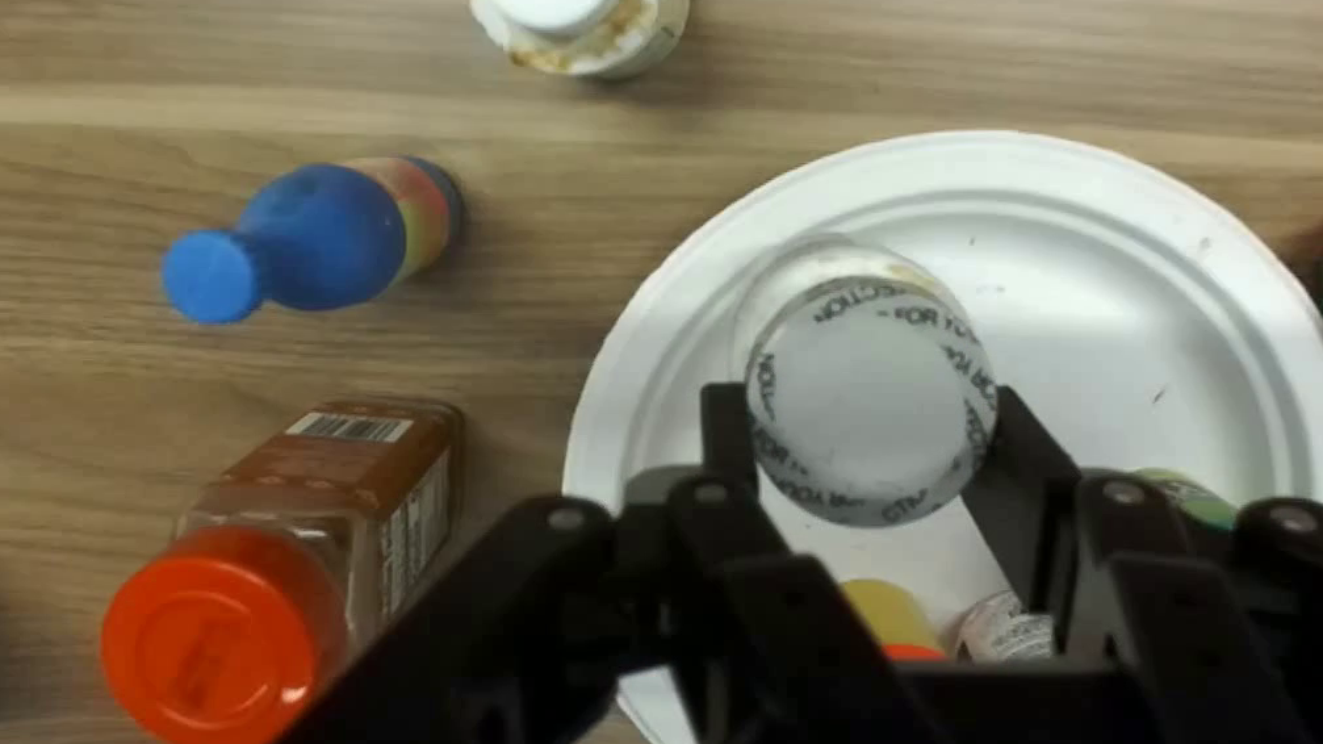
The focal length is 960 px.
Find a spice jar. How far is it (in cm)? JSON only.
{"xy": [276, 586], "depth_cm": 18.5}
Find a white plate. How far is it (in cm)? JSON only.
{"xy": [1139, 310], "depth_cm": 26.5}
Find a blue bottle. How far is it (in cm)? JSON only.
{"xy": [351, 221], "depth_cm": 20.3}
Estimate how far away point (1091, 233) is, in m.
0.25
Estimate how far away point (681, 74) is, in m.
0.26
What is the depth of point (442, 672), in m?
0.09
